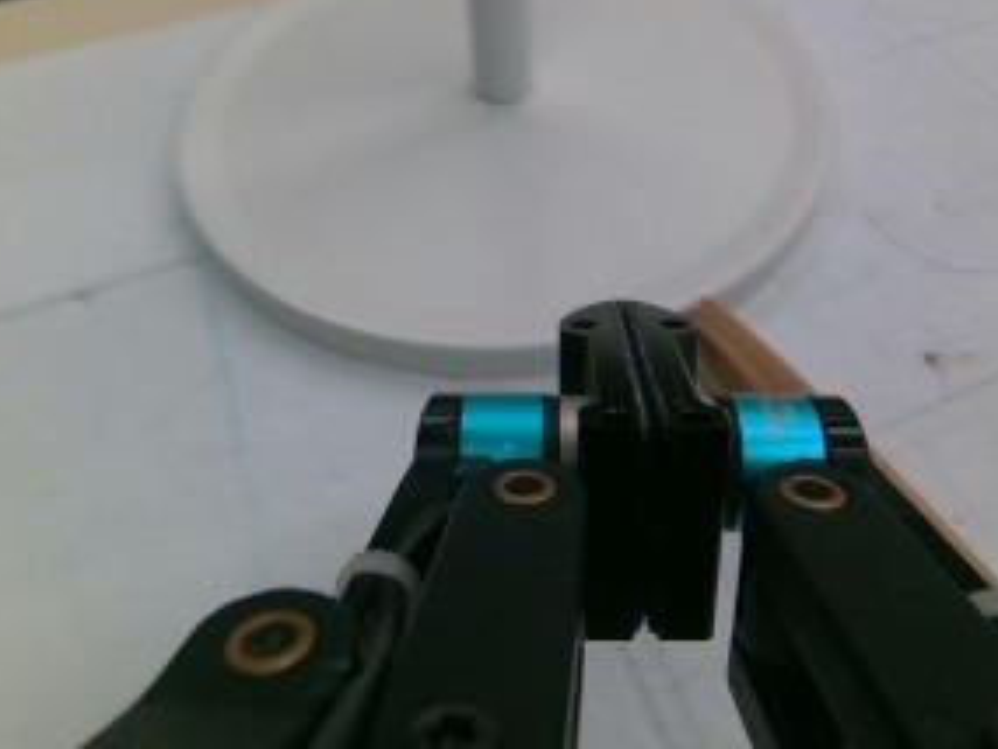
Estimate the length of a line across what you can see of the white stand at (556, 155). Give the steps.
True size ≈ 19.3 cm
Edges: (183, 155), (824, 155)
Size in the image = 824 − 183 = 641 px
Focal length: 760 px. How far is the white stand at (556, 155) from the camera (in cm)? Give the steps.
Distance from the camera = focal length × true size / size in the image = 760 × 19.3 / 641 = 22.9 cm
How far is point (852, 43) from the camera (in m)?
0.278
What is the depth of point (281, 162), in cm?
22.8
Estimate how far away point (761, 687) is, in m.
0.072
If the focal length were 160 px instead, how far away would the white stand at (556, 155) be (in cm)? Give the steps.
Distance from the camera = focal length × true size / size in the image = 160 × 19.3 / 641 = 4.8 cm
